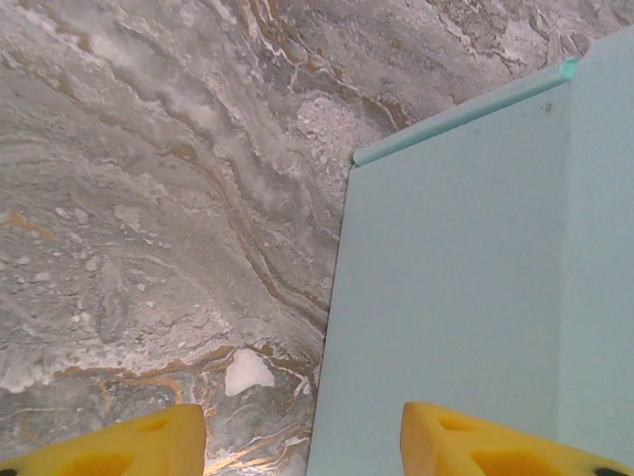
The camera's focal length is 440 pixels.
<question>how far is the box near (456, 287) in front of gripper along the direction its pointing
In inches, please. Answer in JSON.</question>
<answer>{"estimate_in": 2}</answer>
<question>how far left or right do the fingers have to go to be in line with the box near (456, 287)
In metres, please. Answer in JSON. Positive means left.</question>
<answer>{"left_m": -0.05}</answer>
